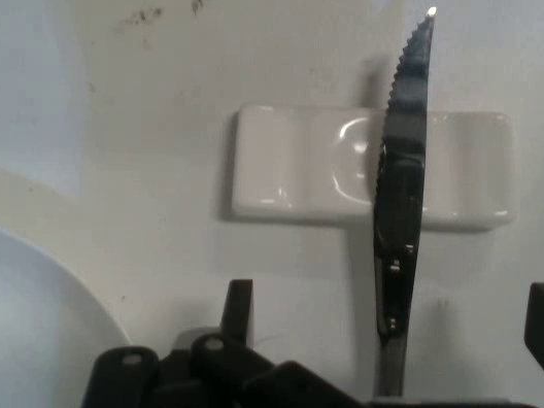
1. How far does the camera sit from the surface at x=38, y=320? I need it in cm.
23.5 centimetres
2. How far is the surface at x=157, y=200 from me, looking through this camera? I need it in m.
0.247 metres
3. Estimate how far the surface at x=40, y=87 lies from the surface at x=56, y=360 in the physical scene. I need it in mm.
107 millimetres
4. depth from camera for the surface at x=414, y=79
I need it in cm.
23.7 centimetres
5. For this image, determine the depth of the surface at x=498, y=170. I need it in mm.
238 millimetres
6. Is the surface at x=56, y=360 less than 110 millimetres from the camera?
nope
